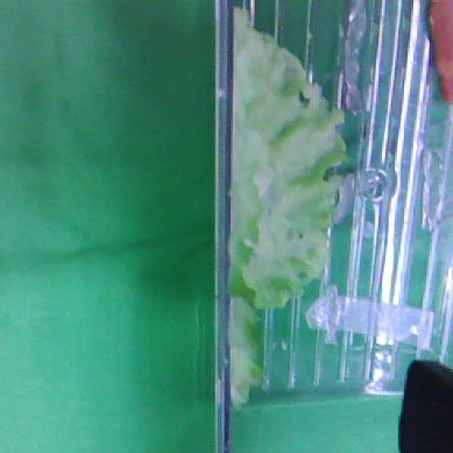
Query: Starting at the middle of the photo, does the path to the green cloth at (15, 150) head towards or away from the right border?
Result: Away from.
Query: A hand reaching in from which edge of the photo is less likely to knock the green cloth at (15, 150), left or right?
Result: Right.
